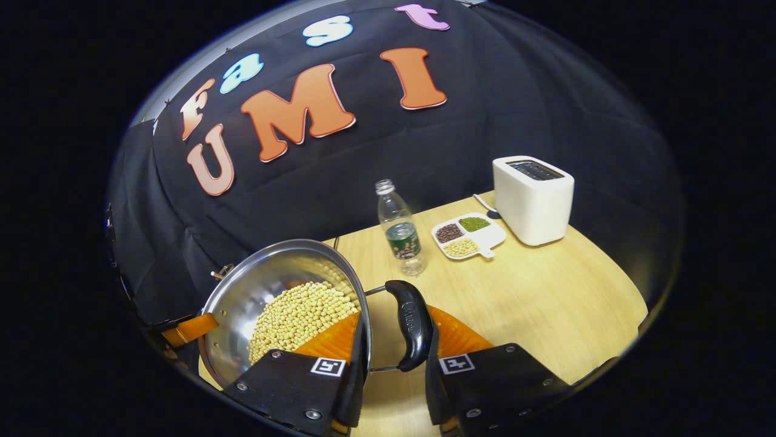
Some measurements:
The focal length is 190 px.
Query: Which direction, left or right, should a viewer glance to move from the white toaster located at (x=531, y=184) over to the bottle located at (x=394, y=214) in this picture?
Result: Left
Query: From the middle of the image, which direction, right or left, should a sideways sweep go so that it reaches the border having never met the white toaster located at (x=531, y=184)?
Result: Left
